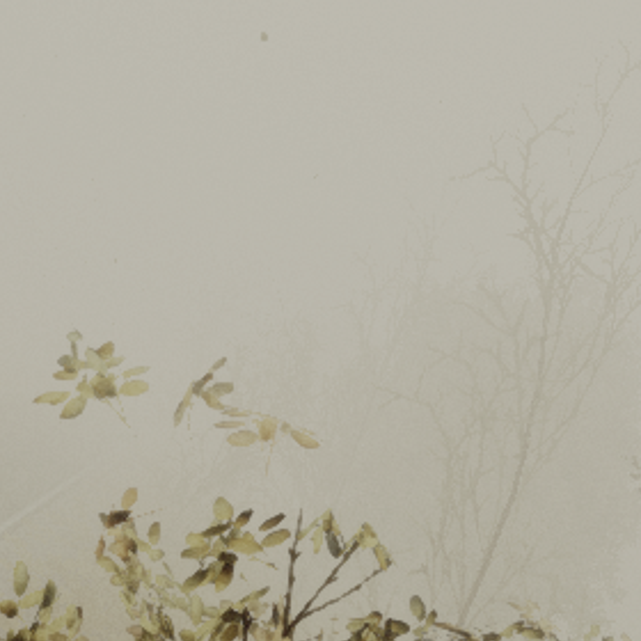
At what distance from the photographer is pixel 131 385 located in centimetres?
265

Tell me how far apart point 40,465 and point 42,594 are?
2750 cm

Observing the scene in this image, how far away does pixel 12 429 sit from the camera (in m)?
31.9

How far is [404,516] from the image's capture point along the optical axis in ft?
94.1

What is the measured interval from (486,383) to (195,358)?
2583 centimetres

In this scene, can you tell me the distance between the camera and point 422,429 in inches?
1225

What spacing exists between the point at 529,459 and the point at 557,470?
3.89 feet

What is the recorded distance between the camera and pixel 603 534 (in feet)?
88.0

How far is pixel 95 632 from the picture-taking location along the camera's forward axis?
15.6 m

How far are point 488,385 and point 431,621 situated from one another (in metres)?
25.8

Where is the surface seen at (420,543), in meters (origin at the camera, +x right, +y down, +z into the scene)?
(3.97, 9.00, 28.74)

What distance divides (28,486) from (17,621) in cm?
1060
